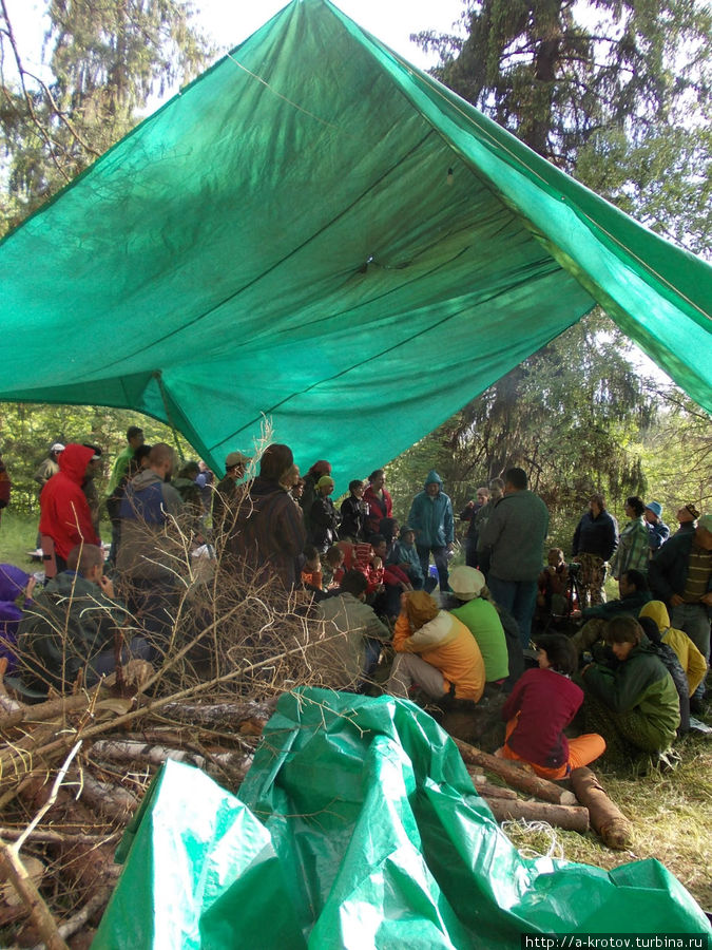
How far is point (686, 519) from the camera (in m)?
5.730
